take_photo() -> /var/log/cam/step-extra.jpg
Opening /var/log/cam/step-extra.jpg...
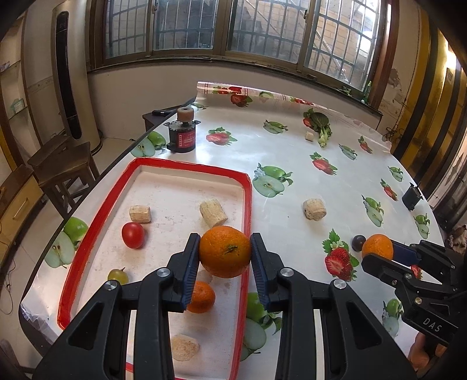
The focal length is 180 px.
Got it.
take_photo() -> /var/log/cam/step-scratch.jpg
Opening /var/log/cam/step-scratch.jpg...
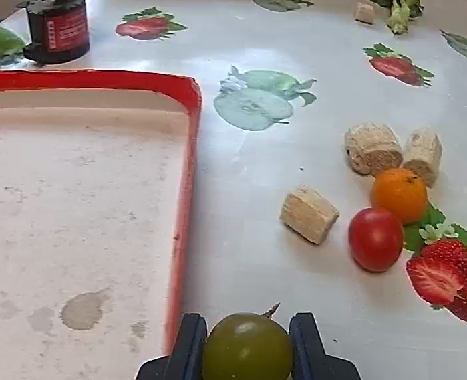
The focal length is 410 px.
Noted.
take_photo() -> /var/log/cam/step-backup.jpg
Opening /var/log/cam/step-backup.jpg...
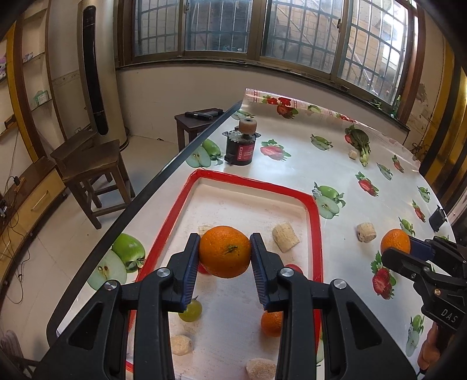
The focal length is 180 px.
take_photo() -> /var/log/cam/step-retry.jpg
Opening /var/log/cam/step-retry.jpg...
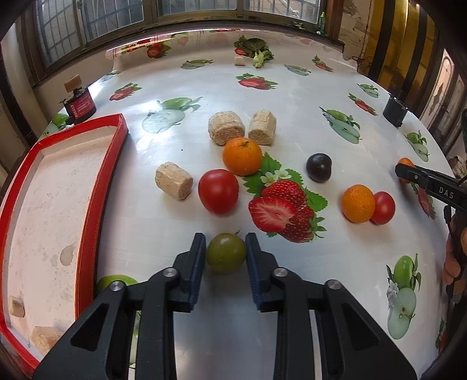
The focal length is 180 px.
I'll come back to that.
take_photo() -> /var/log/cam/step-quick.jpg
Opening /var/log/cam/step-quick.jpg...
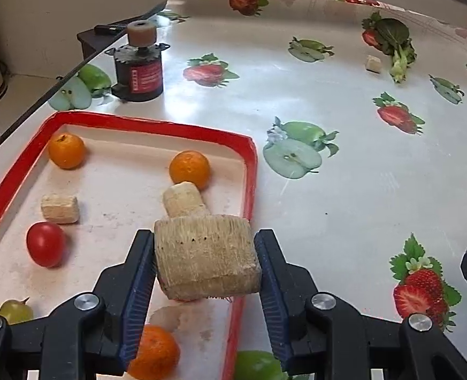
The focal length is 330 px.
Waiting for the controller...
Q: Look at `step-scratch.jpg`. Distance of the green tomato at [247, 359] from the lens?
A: 102 mm
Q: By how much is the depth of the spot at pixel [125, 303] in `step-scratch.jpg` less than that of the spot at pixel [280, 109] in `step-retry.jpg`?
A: 46 mm
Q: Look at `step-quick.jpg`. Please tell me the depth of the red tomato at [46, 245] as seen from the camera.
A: 206 mm
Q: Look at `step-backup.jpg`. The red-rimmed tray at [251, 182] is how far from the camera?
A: 286 mm
